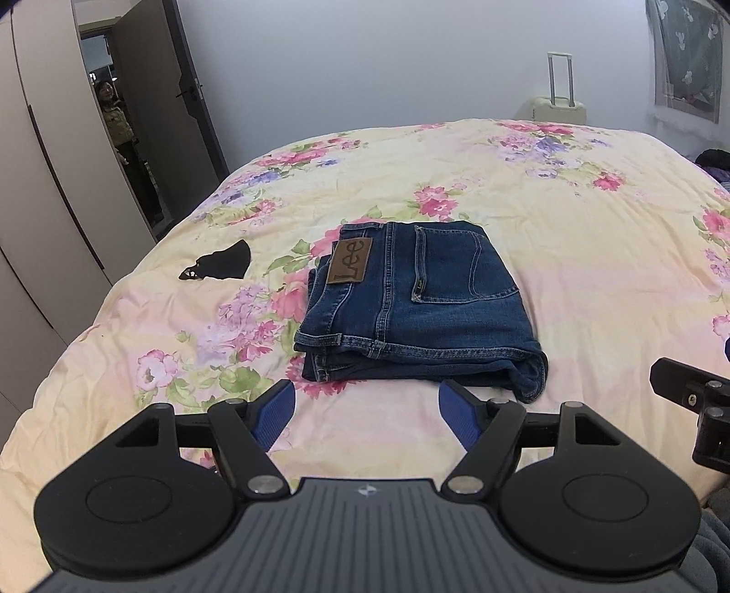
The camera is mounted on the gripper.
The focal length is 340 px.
Of the cream suitcase at (554,105) and the floral bedspread at (570,282), which one is farther from the camera?
Answer: That would be the cream suitcase.
How far does the small black cloth at (219,264) lie from the point of view of this shot?
Answer: Roughly 0.584 metres.
Kindly provide the distance between pixel (149,200) and the small black cloth at (219,264).
Answer: The distance is about 2.975 metres.
Report the depth value at pixel (215,185).
Answer: Pixel (215,185) sits about 2.280 metres away.
Which of the two, pixel (149,200) or pixel (627,271), is further from the camera?
Answer: Probably pixel (149,200).
distance from camera to pixel (383,313)?
Answer: 0.356 metres.
What distance is pixel (494,68) from the camera at?
Answer: The depth is 1.632 metres.
Camera-to-pixel (528,92) range?
Answer: Pixel (528,92) sits about 1.678 metres away.
